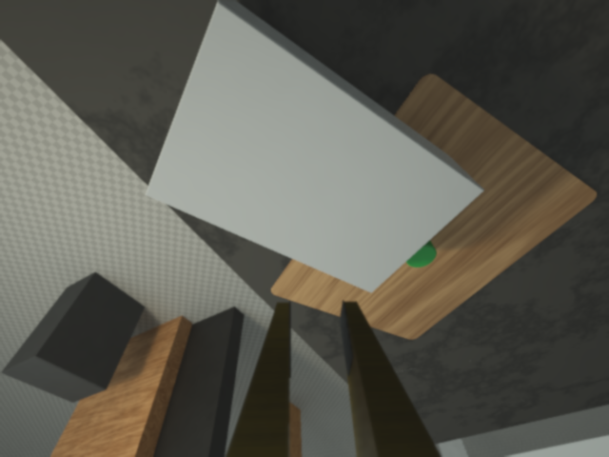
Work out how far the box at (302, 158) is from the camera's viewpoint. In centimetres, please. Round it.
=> Approximately 20 centimetres.
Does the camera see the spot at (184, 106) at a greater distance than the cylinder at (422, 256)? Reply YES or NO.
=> NO
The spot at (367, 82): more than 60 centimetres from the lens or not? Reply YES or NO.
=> NO
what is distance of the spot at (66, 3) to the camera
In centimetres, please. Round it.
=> Around 19 centimetres.
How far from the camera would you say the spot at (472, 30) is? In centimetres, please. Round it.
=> Around 21 centimetres.
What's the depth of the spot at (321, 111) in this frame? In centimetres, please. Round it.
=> It's roughly 18 centimetres from the lens.
